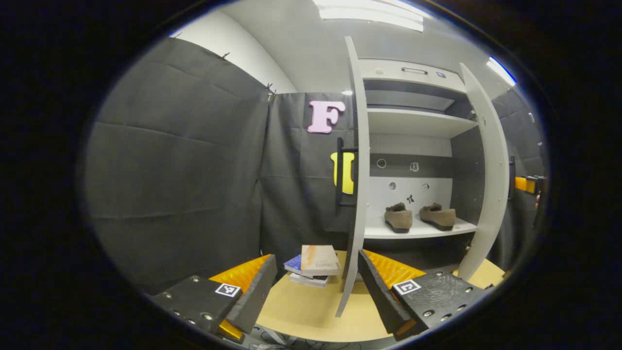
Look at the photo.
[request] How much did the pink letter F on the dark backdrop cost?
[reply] I can't tell its price from the photo.
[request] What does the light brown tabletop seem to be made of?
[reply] It seems to be made of wood or a wood-look board.
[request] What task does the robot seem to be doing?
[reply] Possibly tidying items around a cabinet
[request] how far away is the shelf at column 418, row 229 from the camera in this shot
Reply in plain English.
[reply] The scene depth at the shelf at column 418, row 229 is 17.7 inches.
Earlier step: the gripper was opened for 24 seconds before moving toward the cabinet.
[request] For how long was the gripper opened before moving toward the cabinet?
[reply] 24 seconds
